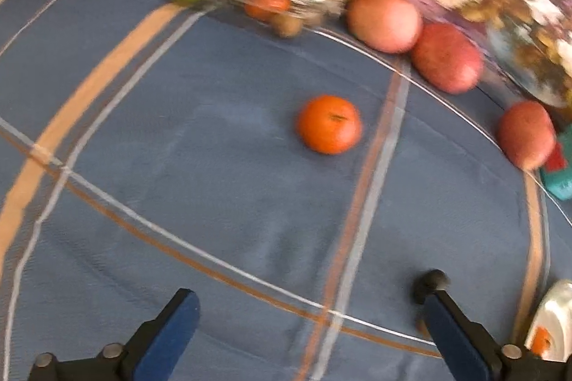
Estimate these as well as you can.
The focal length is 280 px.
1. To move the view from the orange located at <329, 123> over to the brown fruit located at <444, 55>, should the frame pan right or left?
Right.
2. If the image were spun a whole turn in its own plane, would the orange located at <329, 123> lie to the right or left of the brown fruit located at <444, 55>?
Left.
